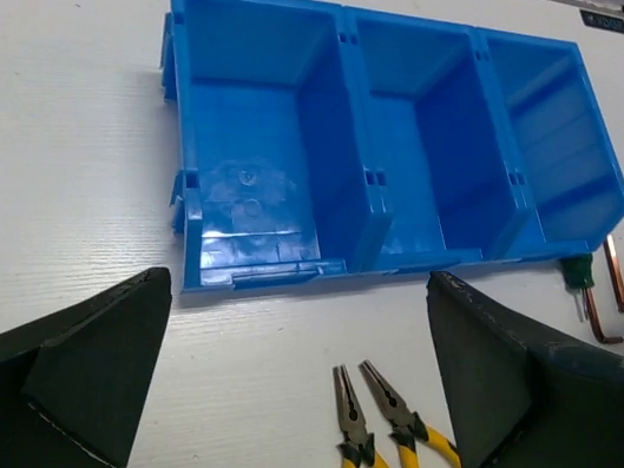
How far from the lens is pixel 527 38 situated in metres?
0.501

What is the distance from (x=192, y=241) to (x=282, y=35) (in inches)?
8.77

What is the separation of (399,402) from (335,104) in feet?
0.931

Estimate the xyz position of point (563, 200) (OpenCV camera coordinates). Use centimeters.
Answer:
(30.1, -4.0, 55.0)

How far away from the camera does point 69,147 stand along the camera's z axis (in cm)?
40.6

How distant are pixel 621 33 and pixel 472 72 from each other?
20.10 inches

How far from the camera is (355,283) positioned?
1.535 feet

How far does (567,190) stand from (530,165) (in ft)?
0.212

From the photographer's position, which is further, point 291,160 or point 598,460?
point 291,160

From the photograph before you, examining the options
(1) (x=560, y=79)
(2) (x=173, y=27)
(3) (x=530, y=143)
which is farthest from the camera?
(3) (x=530, y=143)

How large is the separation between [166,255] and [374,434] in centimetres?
25.1

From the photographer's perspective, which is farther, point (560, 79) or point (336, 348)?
point (560, 79)

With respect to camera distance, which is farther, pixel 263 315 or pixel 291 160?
pixel 291 160

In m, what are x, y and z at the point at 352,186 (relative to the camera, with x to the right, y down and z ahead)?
(0.034, -0.040, 0.395)

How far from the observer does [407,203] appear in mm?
514

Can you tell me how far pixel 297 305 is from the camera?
440 millimetres

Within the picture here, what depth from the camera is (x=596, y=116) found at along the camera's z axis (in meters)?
0.507

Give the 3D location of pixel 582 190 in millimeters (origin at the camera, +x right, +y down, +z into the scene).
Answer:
(311, -50, 527)

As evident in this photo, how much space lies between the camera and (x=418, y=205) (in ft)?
1.703

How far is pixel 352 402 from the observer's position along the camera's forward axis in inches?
16.66

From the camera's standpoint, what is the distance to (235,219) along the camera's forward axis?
0.438 meters

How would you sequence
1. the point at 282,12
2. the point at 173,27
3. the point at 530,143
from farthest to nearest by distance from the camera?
the point at 530,143 > the point at 282,12 > the point at 173,27

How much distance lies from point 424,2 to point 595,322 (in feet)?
1.541
